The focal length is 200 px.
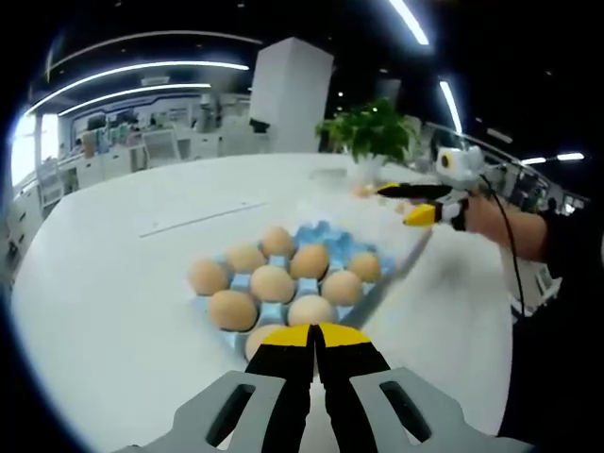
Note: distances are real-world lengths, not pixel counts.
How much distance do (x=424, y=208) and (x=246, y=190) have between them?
42.4 cm

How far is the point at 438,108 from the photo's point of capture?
2.759 meters

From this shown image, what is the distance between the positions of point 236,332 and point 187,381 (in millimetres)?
72

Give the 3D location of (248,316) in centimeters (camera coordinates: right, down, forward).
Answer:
(-5.1, 7.2, 15.0)

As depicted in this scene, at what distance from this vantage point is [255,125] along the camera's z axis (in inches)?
102.37

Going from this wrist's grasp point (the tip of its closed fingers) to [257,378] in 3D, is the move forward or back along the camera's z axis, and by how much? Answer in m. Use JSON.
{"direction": "back", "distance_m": 0.062}

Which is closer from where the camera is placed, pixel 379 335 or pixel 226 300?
pixel 226 300

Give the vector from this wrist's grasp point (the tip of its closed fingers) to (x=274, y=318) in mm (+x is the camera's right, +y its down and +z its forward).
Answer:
(-28, 23, 30)

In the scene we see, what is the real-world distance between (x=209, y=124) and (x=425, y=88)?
4.014m

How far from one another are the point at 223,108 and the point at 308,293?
544.1cm

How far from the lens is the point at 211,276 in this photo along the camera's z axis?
17.1 cm

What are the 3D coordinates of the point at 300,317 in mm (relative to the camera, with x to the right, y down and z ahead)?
(-8, 70, 149)

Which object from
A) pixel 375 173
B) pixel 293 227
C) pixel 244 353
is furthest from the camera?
pixel 375 173

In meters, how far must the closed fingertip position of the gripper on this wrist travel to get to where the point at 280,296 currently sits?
0.055

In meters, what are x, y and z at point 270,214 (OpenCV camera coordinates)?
(-0.081, -0.031, 0.401)

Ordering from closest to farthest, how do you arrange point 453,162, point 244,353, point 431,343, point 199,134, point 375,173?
point 244,353 → point 431,343 → point 453,162 → point 375,173 → point 199,134

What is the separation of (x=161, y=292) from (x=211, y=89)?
220.53 inches

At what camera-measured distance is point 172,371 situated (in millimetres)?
112

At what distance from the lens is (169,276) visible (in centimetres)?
20.9

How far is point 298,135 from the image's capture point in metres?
3.010

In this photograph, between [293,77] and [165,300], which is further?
[293,77]

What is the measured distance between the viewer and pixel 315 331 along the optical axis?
10.8 cm

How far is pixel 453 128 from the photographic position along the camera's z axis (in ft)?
9.139

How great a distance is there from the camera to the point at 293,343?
0.092 metres

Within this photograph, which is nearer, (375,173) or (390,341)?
(390,341)

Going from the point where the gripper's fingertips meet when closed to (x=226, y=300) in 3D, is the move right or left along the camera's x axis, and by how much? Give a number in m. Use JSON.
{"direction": "left", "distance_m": 0.067}

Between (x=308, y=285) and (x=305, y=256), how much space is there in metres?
0.033
